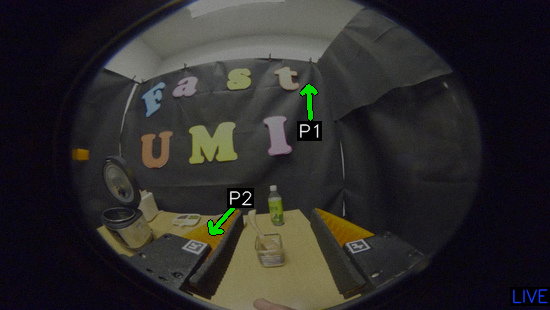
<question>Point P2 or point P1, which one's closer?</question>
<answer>point P2</answer>
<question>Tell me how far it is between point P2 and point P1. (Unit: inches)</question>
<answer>43.3</answer>
